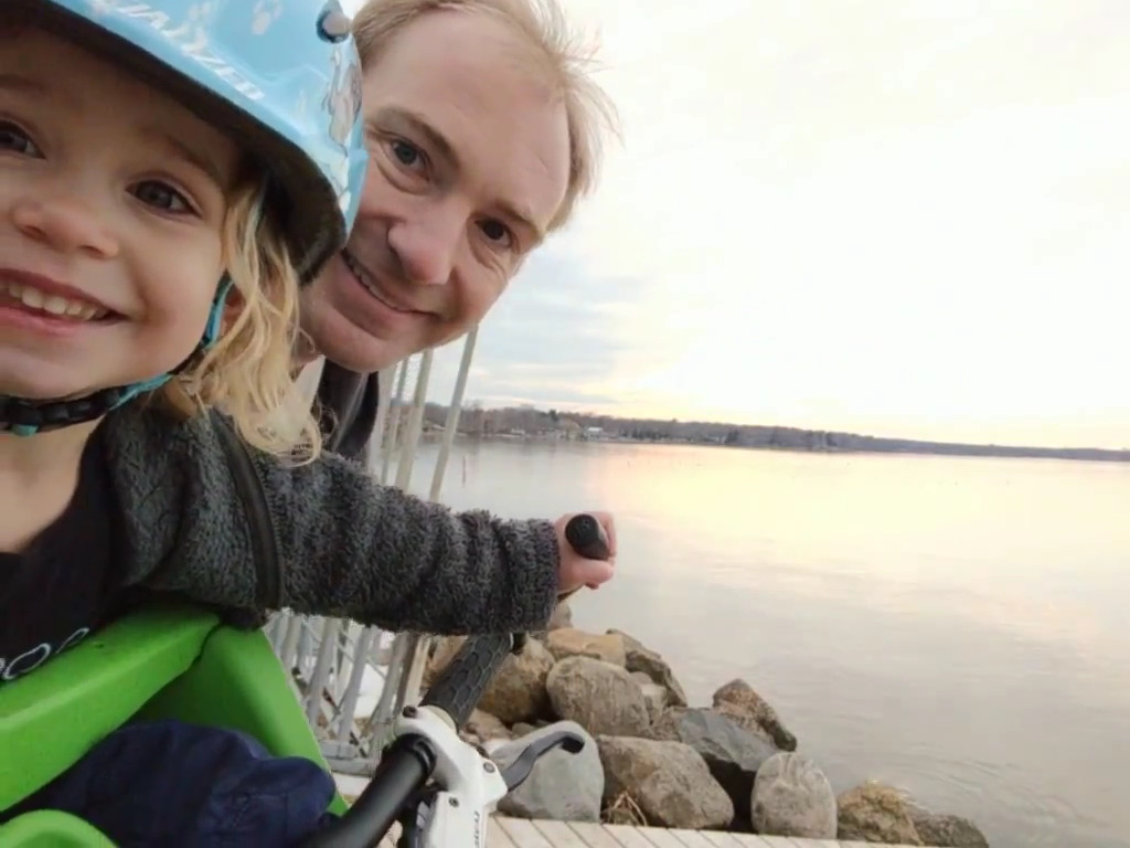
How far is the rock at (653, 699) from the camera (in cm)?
633.2
